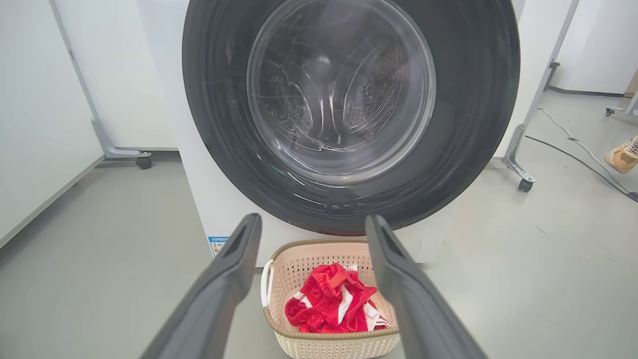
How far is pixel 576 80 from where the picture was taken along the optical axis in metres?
2.50

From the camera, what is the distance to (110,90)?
101.3 cm

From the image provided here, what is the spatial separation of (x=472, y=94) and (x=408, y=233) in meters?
0.33

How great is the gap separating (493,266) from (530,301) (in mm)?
117

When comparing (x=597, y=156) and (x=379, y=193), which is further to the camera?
(x=597, y=156)

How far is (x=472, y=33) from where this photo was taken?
35.9 centimetres

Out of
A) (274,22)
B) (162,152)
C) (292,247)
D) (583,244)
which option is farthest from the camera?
(162,152)

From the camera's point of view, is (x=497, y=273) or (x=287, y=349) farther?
(x=497, y=273)

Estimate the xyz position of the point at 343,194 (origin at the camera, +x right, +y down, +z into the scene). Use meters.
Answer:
(0.048, 0.030, 0.501)

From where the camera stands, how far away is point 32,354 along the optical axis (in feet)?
1.54

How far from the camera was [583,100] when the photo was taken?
2451mm

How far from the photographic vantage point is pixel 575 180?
1147mm

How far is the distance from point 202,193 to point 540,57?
1.22 metres

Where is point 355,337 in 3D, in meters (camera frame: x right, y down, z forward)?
(0.057, 0.250, 0.394)

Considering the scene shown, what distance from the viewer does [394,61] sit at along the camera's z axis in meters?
0.44

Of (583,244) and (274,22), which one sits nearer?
(274,22)

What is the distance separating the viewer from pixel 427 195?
45.2 cm

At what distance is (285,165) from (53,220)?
0.90m

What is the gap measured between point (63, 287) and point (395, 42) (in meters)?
0.92

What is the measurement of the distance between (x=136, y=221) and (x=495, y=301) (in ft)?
3.48

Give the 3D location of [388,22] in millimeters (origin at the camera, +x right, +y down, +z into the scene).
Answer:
(107, -241, 411)

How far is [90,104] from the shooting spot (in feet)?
3.40

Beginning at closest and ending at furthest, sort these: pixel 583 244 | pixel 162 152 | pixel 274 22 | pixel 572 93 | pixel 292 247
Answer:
pixel 274 22 → pixel 292 247 → pixel 583 244 → pixel 162 152 → pixel 572 93
